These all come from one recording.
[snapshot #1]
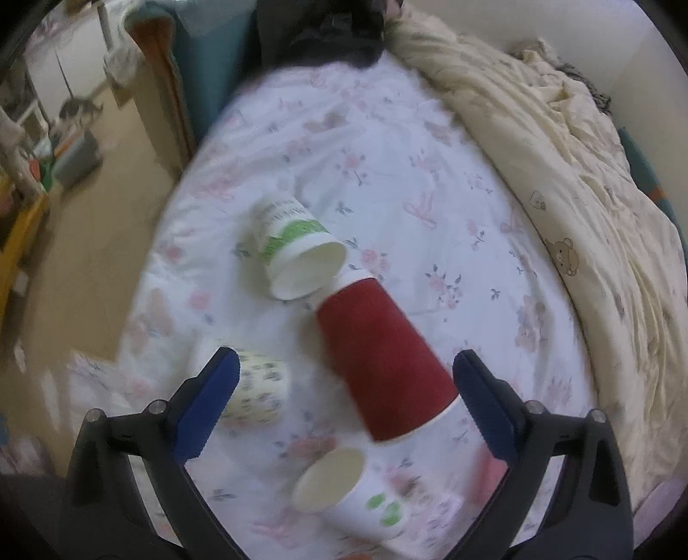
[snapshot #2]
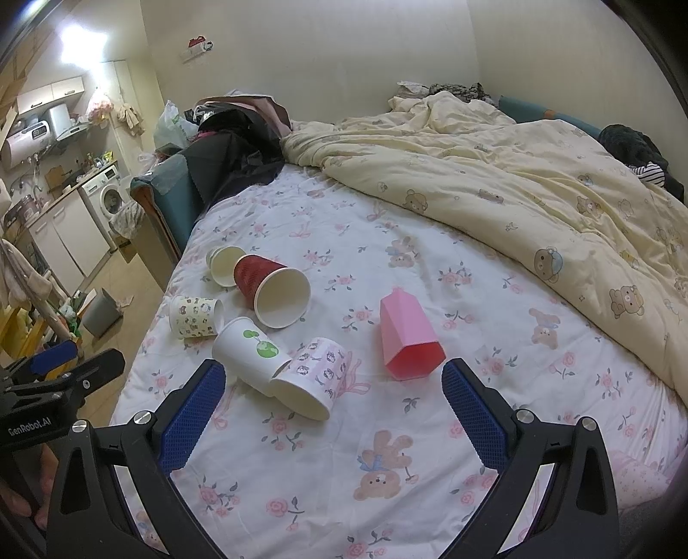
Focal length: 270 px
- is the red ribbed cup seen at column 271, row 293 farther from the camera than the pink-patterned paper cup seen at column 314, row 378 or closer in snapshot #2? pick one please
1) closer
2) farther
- 2)
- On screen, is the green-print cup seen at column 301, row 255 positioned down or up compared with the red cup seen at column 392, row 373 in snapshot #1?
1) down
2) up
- 2)
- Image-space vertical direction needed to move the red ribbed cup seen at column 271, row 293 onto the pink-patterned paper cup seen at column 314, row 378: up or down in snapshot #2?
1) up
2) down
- 2)
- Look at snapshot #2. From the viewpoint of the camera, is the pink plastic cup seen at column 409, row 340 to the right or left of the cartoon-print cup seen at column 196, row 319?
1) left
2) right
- 2)
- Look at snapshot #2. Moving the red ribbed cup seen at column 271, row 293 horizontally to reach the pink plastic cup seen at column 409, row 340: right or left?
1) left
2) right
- 2)
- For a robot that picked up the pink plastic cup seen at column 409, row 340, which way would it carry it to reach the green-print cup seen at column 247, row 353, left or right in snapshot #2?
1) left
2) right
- 1)
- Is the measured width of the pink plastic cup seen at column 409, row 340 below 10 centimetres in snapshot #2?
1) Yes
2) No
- 1)
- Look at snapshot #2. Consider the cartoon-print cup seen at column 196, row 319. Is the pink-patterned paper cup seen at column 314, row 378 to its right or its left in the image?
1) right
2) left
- 1)
